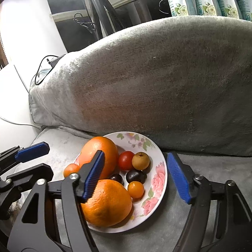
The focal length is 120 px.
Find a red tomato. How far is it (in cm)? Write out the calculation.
Location: (126, 160)
Edges: (125, 171), (126, 150)
Span in pixels = sqrt((126 - 125)^2 + (171 - 150)^2) = 21 px
Physical span: about 3.3 cm
Distance = focal length * physical span / span in pixels = 120 * 3.3 / 21 = 18.9 cm
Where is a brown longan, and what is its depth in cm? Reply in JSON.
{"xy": [140, 160], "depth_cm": 16.2}
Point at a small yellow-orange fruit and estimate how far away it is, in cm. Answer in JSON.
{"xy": [136, 189], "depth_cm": 14.0}
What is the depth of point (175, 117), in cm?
15.1
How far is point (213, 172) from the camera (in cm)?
14.1
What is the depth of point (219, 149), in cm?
15.0
